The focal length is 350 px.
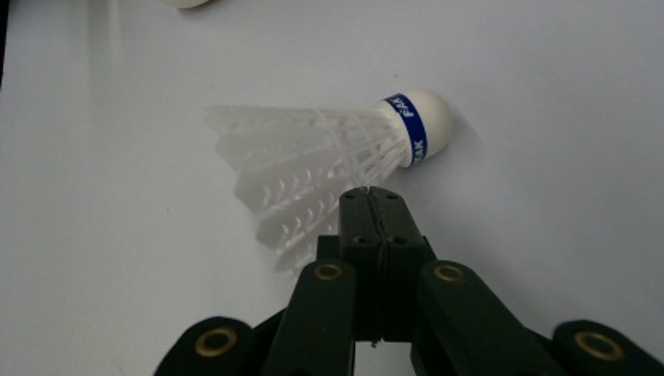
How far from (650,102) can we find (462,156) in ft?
0.207

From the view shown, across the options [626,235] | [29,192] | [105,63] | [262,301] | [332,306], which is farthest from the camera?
[105,63]

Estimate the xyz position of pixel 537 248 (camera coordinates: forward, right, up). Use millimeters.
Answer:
(112, 66, -19)

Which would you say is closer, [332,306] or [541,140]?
[332,306]

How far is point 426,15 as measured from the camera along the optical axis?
0.164m

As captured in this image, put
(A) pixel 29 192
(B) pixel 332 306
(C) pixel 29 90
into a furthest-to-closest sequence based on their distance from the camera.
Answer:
1. (C) pixel 29 90
2. (A) pixel 29 192
3. (B) pixel 332 306

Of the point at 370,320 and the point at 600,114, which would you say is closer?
the point at 370,320

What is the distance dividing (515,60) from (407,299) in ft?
0.378

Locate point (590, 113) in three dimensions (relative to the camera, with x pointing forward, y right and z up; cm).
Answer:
(12.3, 9.2, 2.6)

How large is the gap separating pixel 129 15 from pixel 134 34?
2.6 centimetres

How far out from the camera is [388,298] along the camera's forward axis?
0.076 metres

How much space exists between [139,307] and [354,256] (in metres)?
0.126

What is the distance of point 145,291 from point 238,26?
155 millimetres

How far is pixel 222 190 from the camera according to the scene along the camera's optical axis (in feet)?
0.535

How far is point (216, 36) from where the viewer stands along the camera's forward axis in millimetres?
212

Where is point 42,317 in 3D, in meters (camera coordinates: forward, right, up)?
(0.173, -0.145, -0.065)

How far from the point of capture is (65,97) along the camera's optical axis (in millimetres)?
245

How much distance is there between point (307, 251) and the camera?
0.398 feet

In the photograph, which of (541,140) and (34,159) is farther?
(34,159)

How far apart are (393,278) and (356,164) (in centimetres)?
5.8

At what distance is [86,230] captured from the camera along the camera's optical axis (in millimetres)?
186

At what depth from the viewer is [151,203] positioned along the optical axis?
17.6 centimetres

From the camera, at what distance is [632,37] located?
12.9 cm
